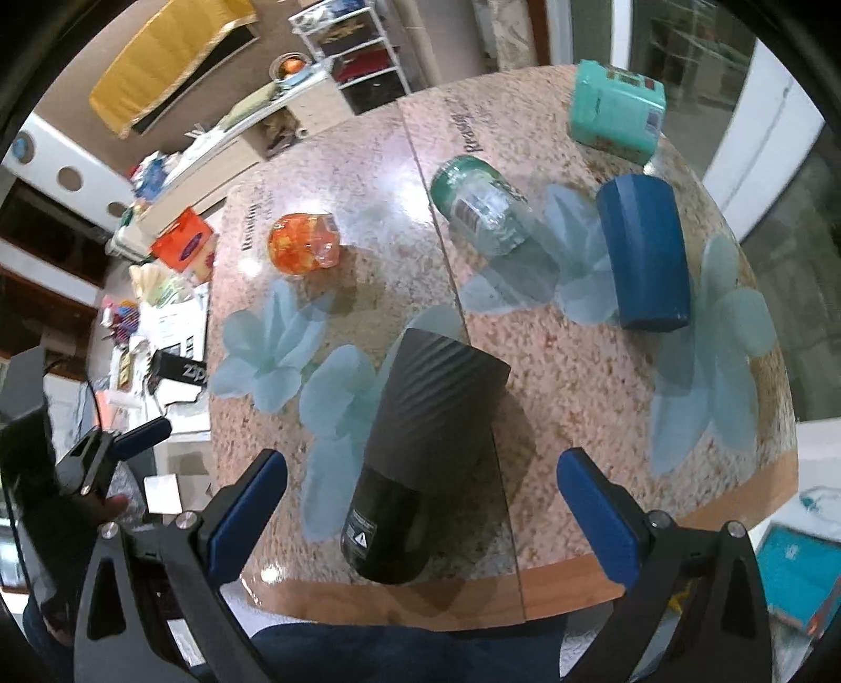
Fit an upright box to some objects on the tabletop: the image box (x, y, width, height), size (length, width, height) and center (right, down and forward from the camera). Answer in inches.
- blue cup: [596, 174, 94, 158], [4.5, 2.5, 2.7], [6.7, -2.6, 7.9] in
- green glass jar: [430, 155, 107, 102], [3.0, 2.2, 2.4], [2.0, -4.2, 9.9] in

